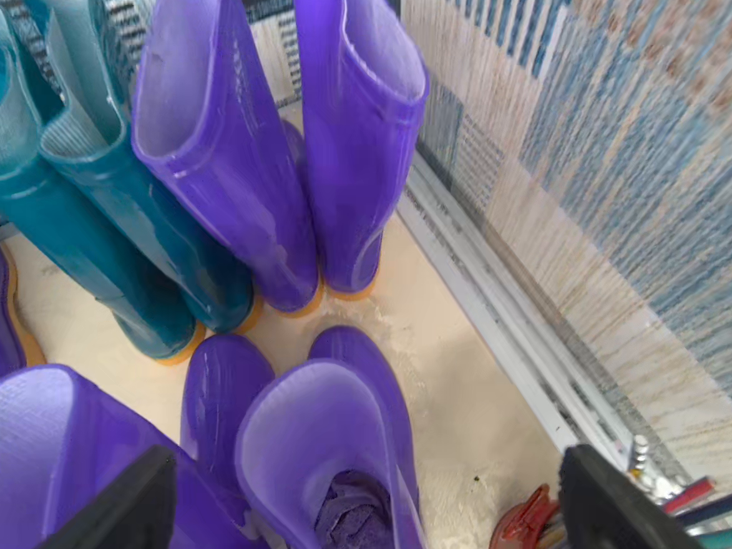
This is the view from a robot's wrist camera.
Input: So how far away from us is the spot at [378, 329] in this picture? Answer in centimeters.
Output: around 43.4 cm
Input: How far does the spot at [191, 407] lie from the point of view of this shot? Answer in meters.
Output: around 0.376 m
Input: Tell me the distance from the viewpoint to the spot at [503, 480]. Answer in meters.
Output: around 0.382 m
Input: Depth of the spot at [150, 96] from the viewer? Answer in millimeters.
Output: around 206 mm
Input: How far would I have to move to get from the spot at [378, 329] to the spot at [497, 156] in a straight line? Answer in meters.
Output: around 0.204 m
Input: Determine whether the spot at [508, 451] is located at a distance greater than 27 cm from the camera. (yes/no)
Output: yes
